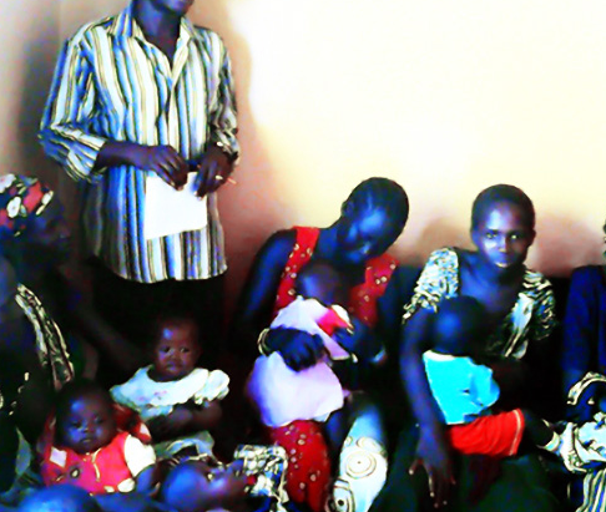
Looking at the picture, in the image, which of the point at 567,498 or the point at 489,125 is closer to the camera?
the point at 567,498

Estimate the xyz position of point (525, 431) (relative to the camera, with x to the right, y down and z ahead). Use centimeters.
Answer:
(54, 42, 205)

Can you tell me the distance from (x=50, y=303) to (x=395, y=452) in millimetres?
894

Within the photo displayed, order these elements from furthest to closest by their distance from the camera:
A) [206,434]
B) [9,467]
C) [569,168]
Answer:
[569,168] → [206,434] → [9,467]

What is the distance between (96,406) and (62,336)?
29 centimetres

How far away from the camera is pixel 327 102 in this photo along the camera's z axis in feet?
8.20

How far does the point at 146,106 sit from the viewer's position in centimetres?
218

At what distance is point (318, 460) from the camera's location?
2023mm

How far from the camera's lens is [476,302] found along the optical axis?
2.11 meters

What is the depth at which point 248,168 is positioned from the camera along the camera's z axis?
2.56 meters

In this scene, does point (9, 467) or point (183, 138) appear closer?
point (9, 467)

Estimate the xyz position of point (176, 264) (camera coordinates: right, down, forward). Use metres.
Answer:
(-0.33, 0.02, 2.26)

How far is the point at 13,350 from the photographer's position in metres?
1.70

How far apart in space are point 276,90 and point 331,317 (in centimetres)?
76

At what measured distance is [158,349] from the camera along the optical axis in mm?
1963

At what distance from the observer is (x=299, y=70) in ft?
8.17

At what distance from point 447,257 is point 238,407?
0.67m

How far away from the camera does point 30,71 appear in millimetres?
2296

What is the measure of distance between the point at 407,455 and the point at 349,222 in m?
0.59

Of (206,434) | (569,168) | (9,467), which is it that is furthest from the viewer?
(569,168)

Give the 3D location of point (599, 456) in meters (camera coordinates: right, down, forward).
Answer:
(0.69, 0.47, 1.98)

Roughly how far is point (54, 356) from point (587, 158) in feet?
5.16
